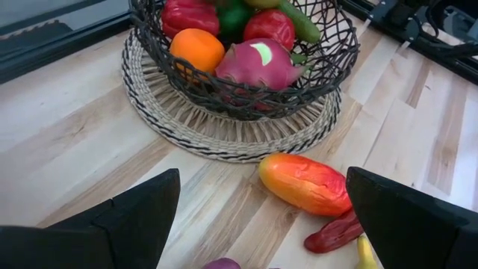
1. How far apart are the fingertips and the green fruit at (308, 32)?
372 millimeters
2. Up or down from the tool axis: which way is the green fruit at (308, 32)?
up
